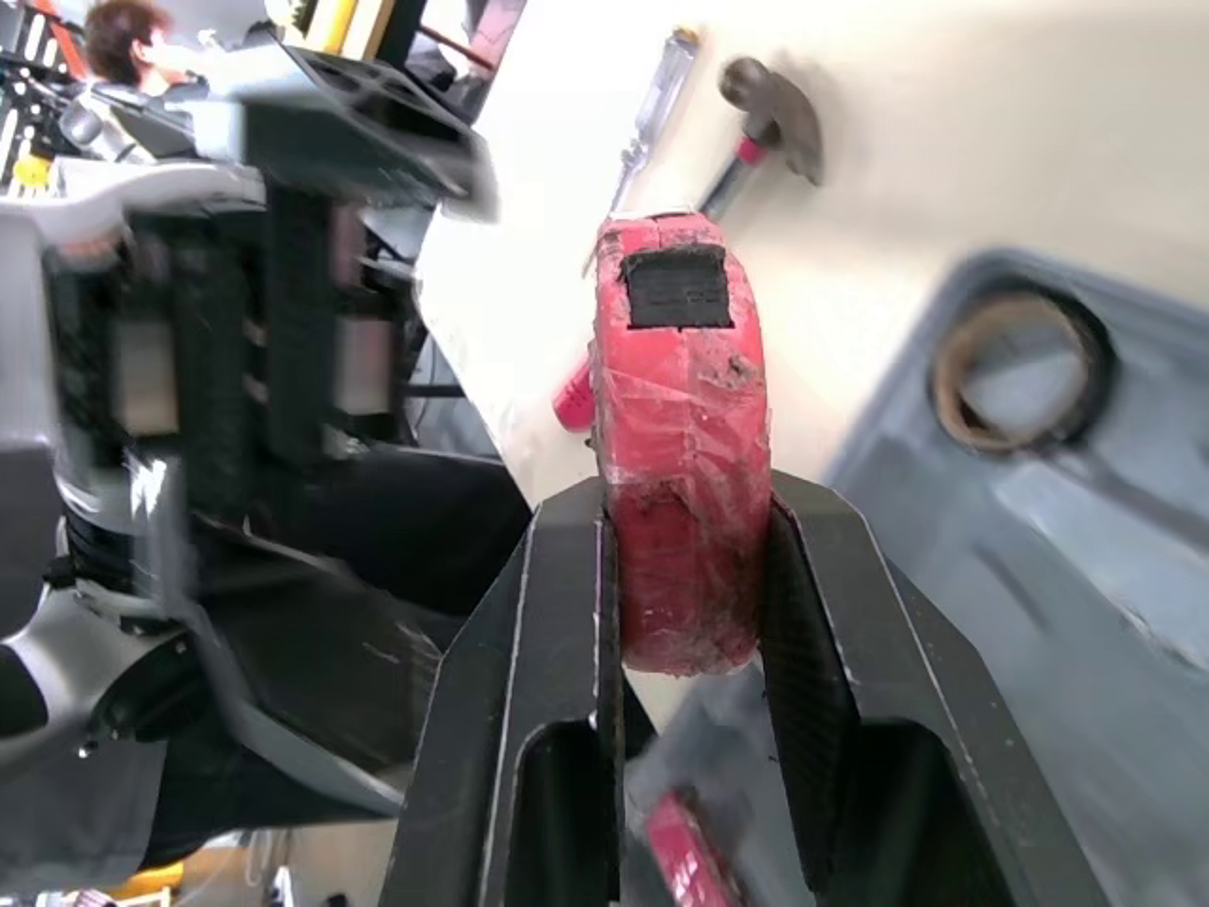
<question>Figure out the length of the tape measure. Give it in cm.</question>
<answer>It's 5.6 centimeters long.</answer>
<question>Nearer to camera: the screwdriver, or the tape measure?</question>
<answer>Looks like the tape measure.</answer>
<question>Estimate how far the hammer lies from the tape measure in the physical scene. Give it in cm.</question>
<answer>Just about 23.8 centimeters.</answer>
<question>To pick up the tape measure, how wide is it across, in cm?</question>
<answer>Around 1.9 centimeters across.</answer>
